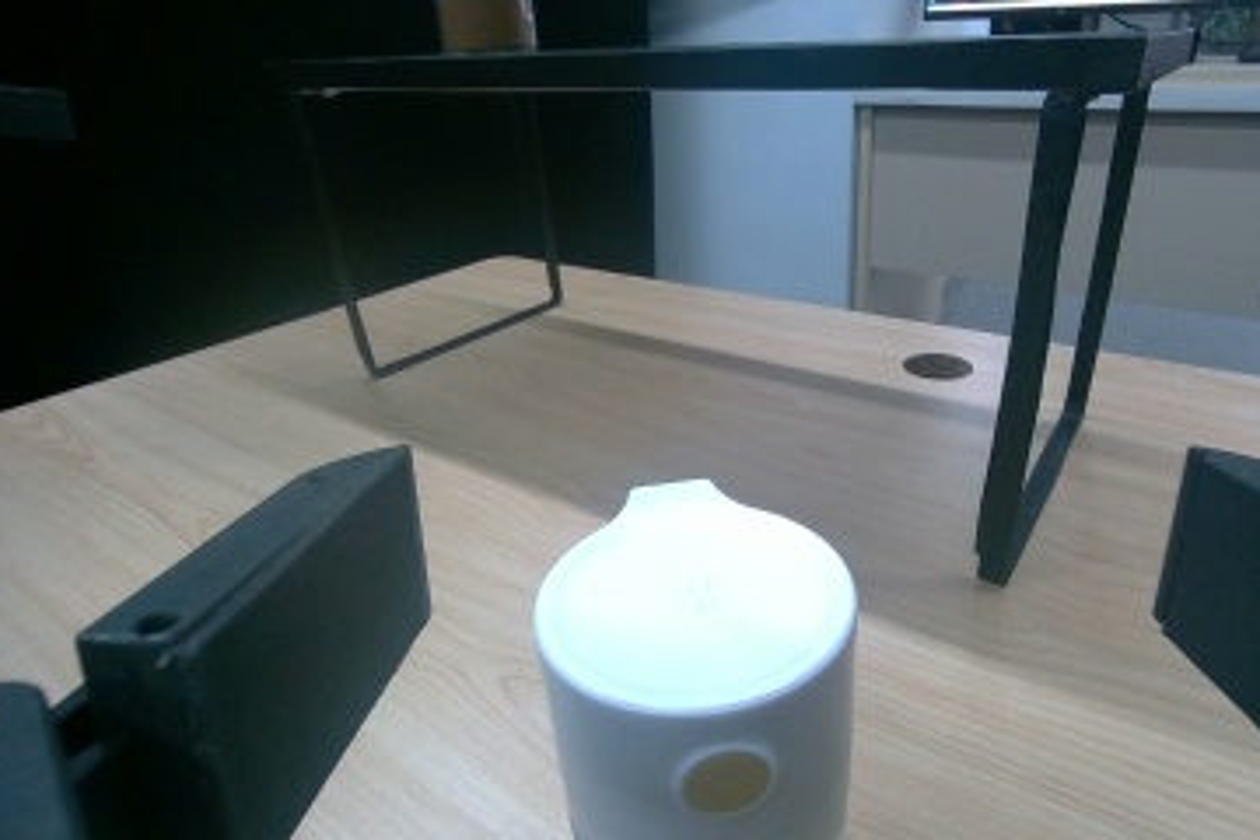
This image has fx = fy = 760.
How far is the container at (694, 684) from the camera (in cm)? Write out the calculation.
Physical size ≈ 6.0 cm
Edge pixels: (540, 659), (852, 659)
Apparent size = 852 - 540 = 312 px
Depth = focal length · physical size / apparent size = 760 · 6.0 / 312 = 14.6 cm
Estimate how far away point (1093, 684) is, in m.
0.342
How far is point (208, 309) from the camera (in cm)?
112.1
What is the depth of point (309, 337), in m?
0.811
